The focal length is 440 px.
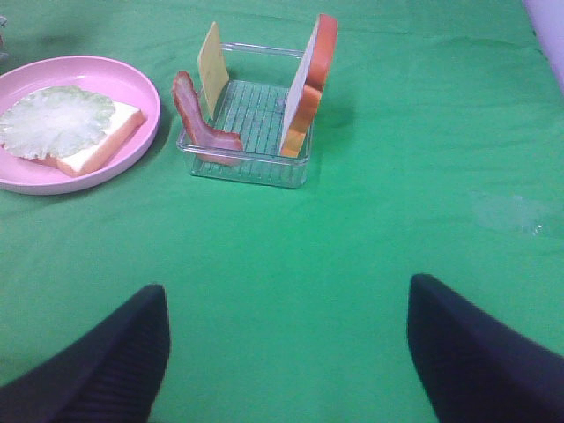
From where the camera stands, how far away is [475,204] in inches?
18.28

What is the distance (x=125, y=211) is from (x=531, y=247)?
1.304 ft

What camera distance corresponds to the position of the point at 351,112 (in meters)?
0.550

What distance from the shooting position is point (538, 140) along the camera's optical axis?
53.5 centimetres

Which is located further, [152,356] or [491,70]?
[491,70]

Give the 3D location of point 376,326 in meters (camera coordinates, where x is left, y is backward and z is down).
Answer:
(-0.079, -0.372, 0.110)

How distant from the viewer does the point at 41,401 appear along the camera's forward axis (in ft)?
0.221

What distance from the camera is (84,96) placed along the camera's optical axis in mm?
501

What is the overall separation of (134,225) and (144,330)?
1.124ft

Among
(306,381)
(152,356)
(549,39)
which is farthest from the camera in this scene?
(549,39)

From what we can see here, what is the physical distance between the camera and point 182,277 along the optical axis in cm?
39.1

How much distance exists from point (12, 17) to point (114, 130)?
0.329 metres

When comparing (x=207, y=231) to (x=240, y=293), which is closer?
(x=240, y=293)

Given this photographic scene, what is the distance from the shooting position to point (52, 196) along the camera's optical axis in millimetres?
440

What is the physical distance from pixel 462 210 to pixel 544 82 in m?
0.288

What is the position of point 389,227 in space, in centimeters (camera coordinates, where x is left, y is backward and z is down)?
(-10.7, -43.9, 3.2)

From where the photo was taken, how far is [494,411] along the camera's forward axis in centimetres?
7.8

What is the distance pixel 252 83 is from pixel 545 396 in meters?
0.547

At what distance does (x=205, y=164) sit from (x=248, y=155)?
0.053 m

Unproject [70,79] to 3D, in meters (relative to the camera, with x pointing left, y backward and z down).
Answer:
(0.259, -0.546, -0.143)

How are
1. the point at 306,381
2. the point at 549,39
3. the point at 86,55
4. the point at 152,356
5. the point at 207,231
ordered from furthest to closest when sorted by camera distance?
the point at 549,39, the point at 86,55, the point at 207,231, the point at 306,381, the point at 152,356

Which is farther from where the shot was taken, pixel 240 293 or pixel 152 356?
pixel 240 293

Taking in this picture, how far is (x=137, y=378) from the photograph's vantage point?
97 millimetres
